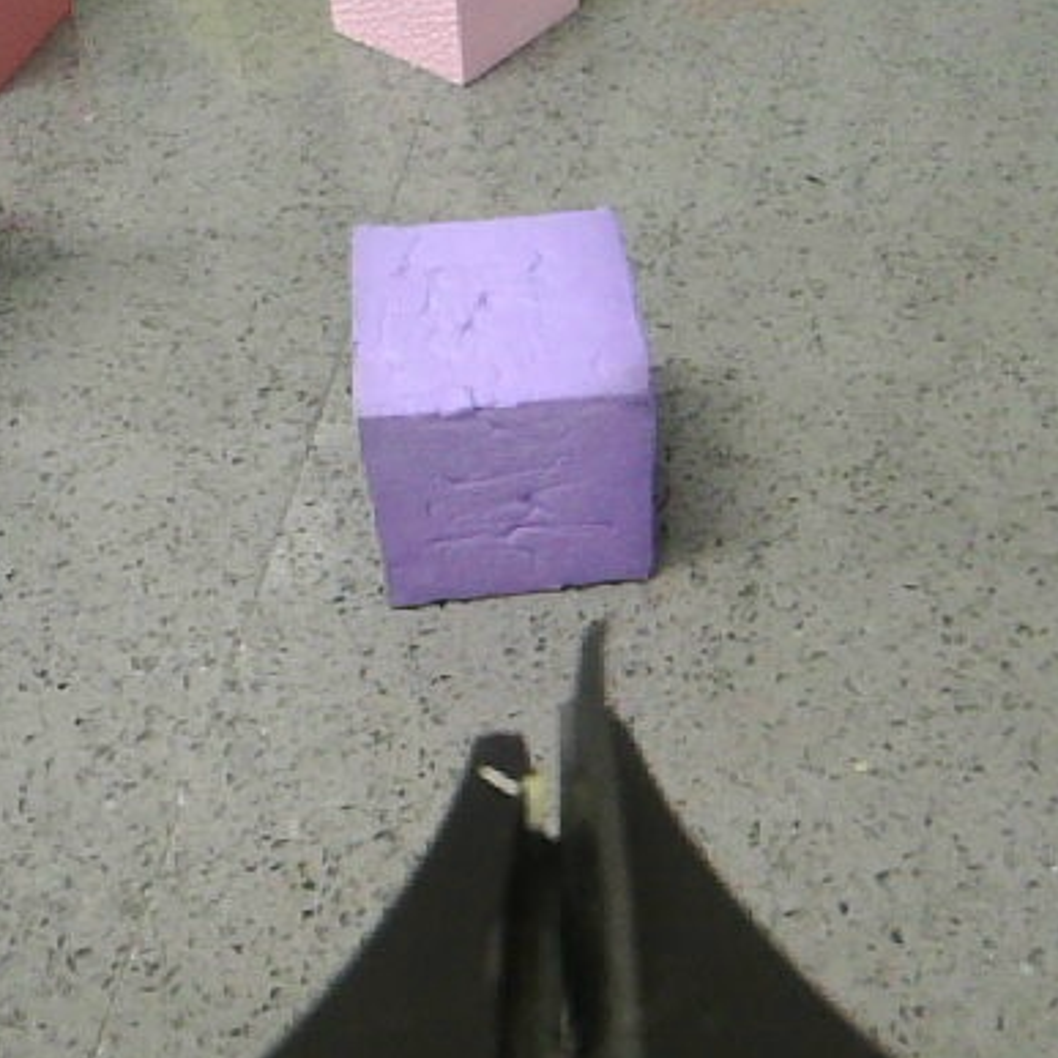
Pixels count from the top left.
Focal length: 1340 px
object length the purple cube located at (504,392) - 3.2 in
the purple cube located at (504,392) measured width - 2.2 in
estimated depth of the purple cube located at (504,392) - 10.1 in
